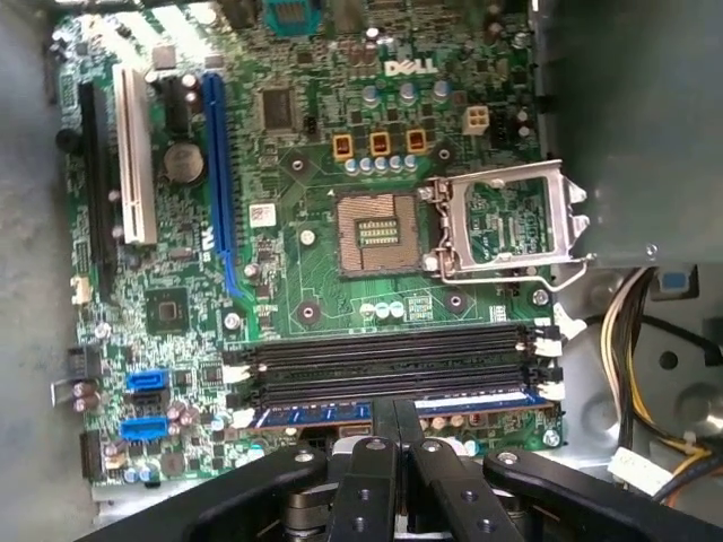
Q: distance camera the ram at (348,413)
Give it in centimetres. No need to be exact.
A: Estimated at 21 centimetres.
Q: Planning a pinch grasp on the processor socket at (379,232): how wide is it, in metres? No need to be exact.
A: About 0.04 metres.
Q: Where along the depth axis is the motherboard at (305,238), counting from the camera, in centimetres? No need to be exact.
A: I'd say 23 centimetres.
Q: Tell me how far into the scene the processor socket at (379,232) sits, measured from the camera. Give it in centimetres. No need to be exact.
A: I'd say 23 centimetres.
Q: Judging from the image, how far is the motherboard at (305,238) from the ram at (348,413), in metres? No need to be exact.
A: I'd say 0.09 metres.
